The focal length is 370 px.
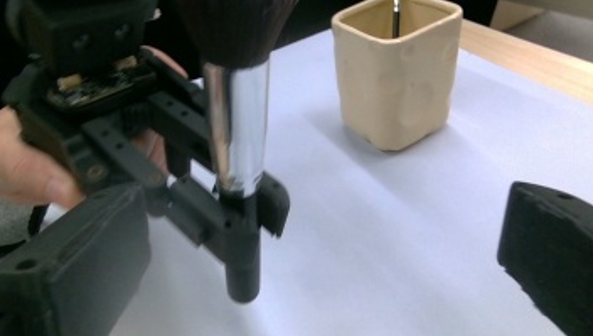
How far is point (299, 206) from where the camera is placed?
0.305 meters

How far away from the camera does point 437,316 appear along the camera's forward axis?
0.723 ft

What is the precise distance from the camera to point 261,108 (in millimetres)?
112

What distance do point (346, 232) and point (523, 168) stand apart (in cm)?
15.2

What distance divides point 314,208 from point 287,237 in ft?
0.111

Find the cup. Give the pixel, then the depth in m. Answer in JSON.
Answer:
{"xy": [396, 70], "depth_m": 0.272}

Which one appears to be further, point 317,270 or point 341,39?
point 341,39

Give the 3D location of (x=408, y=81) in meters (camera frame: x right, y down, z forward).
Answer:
(0.086, -0.066, 0.282)

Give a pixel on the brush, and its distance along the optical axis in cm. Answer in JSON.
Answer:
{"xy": [236, 129], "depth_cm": 11.2}

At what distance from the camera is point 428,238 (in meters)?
0.261

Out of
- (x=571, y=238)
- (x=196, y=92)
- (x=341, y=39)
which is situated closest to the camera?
(x=571, y=238)

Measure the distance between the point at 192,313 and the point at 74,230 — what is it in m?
0.207

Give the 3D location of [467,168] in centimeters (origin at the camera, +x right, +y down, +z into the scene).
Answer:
(14.1, 0.0, 30.4)

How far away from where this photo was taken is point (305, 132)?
0.376 metres

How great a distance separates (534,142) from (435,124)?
3.20 inches

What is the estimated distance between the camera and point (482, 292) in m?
0.227

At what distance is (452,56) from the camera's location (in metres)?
0.289

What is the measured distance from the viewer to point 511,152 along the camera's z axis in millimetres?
308

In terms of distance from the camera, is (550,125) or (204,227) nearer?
(204,227)
